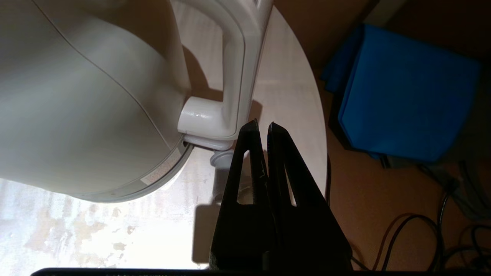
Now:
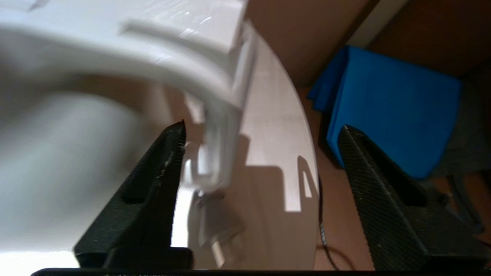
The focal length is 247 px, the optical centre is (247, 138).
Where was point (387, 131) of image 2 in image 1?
[399, 112]
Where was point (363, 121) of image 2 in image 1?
[375, 102]
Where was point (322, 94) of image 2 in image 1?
[335, 74]
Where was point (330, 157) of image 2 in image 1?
[340, 138]
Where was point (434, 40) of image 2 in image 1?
[455, 19]
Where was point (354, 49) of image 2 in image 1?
[370, 27]
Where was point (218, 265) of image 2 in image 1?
hidden
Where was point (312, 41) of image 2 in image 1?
[327, 19]
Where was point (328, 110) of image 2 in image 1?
[340, 90]
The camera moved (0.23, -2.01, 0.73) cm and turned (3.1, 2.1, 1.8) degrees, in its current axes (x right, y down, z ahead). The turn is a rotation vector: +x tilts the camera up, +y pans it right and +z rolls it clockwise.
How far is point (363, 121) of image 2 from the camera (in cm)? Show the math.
Match in image 1: (375, 102)
Lens distortion: small
Without the rotation = (375, 102) rotated by (-3.1, -2.1, -1.8) degrees = (362, 112)
Shift in y = 112 - 121 = -9 px, too small to triangulate
Depth by eye: about 49.8 cm
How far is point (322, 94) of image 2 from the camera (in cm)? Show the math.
Match in image 1: (335, 74)
Lens distortion: small
Without the rotation = (335, 74) rotated by (-3.1, -2.1, -1.8) degrees = (322, 86)
Shift in y = 86 - 94 = -8 px, too small to triangulate
Depth by eye: about 58.4 cm
